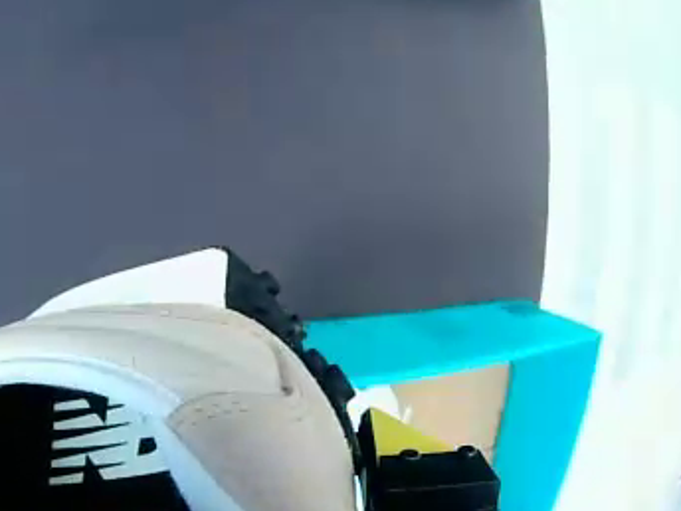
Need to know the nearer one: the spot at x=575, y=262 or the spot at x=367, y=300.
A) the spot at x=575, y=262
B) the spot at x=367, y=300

B

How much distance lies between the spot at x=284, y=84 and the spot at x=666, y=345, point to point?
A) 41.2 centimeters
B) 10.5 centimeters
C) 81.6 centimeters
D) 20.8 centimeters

C

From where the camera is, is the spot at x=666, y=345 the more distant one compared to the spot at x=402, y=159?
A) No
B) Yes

B

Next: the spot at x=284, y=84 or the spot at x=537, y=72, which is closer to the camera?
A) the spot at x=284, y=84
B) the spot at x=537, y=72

A

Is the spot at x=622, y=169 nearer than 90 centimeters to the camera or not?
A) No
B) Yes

B

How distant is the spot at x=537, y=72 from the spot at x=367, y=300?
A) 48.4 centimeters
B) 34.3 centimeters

B

